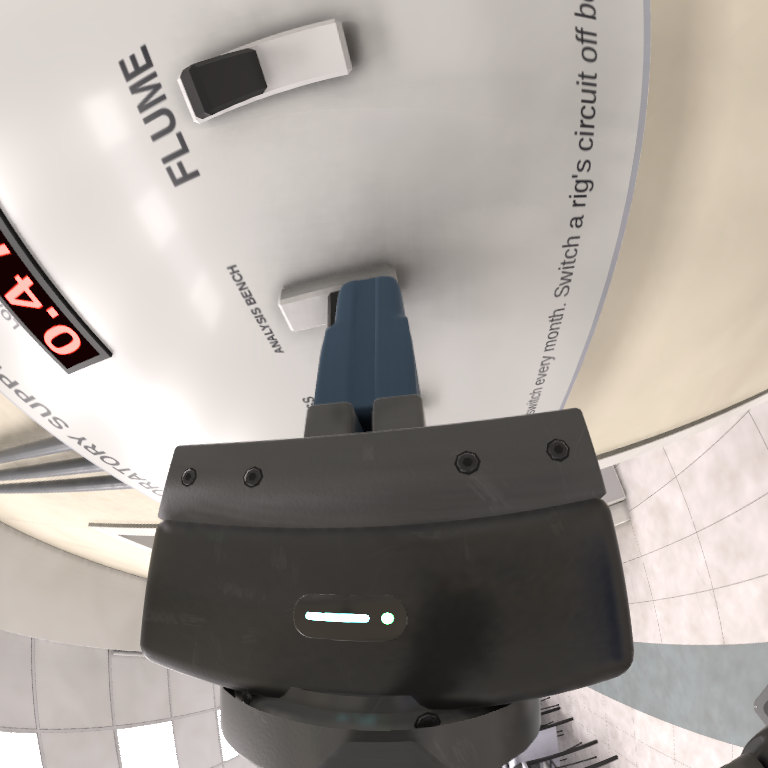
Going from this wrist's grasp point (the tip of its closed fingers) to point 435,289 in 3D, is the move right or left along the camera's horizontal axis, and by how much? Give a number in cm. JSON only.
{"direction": "right", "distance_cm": 2.4}

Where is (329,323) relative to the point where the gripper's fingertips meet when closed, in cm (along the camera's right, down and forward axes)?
(-1.7, 0.3, -0.8)

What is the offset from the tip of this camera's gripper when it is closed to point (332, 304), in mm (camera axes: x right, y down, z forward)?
(-17, -5, -3)

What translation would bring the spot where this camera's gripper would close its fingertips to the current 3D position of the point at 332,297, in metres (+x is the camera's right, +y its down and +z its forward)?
(-0.017, -0.008, -0.001)

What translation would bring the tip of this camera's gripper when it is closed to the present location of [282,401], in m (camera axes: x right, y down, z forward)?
(-0.056, 0.035, 0.069)

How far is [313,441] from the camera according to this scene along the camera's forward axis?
7.1 cm

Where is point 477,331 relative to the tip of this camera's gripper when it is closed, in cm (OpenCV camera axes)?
(4.9, -0.2, 4.1)

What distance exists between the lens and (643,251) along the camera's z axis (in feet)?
0.773

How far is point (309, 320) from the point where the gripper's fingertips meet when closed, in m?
0.030

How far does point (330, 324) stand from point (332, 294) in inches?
0.66

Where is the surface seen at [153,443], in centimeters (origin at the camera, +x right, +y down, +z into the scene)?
(-17.2, 4.4, 22.1)

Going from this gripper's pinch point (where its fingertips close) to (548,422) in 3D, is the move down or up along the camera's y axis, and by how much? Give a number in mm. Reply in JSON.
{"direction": "down", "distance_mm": 32}

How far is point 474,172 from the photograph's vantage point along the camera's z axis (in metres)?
0.105

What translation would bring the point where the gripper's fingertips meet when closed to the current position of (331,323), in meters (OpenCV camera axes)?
(-0.016, 0.003, -0.009)

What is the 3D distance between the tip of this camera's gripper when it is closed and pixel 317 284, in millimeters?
28

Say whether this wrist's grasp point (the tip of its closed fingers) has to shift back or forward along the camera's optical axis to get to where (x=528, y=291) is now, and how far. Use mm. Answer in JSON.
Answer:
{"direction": "forward", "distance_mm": 23}

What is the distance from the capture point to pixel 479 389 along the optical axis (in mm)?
211

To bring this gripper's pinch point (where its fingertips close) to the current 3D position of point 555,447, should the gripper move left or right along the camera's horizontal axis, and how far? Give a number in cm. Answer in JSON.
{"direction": "right", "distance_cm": 3.5}
